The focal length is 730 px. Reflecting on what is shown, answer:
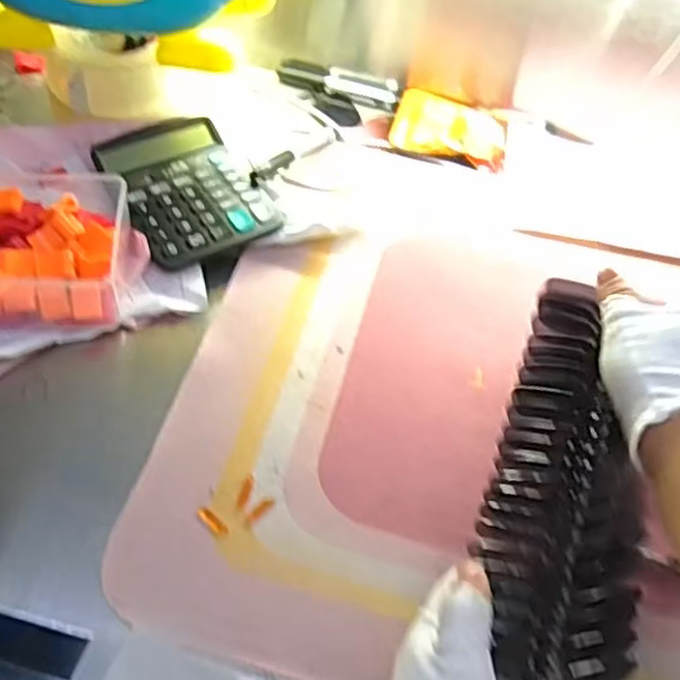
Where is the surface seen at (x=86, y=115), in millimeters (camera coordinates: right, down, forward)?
(-225, -199, 636)

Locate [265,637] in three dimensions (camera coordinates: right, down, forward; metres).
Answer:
(-0.045, 0.177, 0.430)

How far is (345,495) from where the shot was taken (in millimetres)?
489

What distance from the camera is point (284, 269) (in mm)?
610

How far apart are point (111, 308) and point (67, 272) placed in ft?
0.133

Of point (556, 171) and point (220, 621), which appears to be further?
point (556, 171)

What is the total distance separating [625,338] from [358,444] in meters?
0.187

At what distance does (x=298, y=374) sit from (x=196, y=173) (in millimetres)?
217

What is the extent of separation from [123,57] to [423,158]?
30.0 cm

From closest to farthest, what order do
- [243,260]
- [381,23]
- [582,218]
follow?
[243,260] → [582,218] → [381,23]

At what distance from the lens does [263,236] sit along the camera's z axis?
613 millimetres

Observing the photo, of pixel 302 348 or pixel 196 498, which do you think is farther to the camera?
pixel 302 348

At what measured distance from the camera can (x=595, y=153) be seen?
77.2 cm

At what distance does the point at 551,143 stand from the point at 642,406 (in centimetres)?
43.0

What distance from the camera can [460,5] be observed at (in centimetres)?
73.3

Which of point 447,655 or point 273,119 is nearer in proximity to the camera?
point 447,655

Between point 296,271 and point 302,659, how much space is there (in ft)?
1.006

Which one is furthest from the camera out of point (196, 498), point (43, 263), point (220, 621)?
point (43, 263)

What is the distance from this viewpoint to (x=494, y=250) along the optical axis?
0.656 m

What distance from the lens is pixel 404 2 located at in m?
0.755

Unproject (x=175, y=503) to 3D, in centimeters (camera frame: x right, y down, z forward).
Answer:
(-10.8, 10.6, 46.8)

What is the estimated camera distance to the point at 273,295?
1.932ft

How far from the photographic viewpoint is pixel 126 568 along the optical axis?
0.433m
